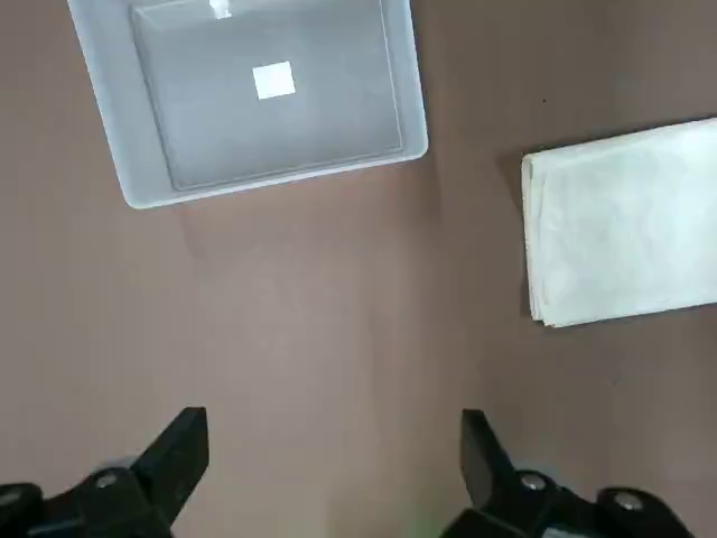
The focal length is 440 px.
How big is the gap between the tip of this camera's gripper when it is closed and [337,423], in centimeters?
49.5

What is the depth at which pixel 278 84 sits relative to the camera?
52.4 cm

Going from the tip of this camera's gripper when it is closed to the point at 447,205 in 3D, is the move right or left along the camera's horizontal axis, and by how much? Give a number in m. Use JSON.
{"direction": "right", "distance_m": 0.120}

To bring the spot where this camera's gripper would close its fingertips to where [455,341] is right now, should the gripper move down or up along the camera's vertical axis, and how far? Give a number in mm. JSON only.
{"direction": "down", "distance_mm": 40}

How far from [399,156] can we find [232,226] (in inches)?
9.33

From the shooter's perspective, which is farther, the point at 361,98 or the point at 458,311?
the point at 458,311

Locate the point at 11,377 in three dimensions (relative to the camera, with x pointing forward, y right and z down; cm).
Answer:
(60.0, -48.5, 14.2)

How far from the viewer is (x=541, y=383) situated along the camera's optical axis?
2.017 ft

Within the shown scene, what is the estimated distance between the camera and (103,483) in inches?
3.73

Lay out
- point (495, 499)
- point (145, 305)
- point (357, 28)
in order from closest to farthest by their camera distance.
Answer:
1. point (495, 499)
2. point (357, 28)
3. point (145, 305)

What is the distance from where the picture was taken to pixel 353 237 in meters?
0.56

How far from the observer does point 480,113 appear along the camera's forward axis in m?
0.53

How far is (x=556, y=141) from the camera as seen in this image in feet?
1.78

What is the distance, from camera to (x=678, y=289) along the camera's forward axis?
1.874ft

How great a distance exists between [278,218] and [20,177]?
32.7cm

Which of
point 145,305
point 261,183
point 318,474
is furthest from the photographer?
point 318,474

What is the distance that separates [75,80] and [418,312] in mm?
514

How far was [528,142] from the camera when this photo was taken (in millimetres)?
543

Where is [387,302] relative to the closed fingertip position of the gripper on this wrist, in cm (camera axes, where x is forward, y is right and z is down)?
(42.9, 4.4, -1.5)

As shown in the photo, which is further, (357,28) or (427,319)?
(427,319)

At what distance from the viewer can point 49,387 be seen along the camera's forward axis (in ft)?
1.98

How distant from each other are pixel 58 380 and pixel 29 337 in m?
0.07

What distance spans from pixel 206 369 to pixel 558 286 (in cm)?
49.2

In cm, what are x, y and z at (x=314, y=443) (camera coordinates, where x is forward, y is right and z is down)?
(62.9, -6.7, 24.4)

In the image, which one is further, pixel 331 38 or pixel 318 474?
pixel 318 474

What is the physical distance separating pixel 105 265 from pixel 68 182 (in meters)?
0.11

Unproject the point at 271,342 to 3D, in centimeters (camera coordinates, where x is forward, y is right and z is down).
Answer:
(59.5, -12.1, 9.2)
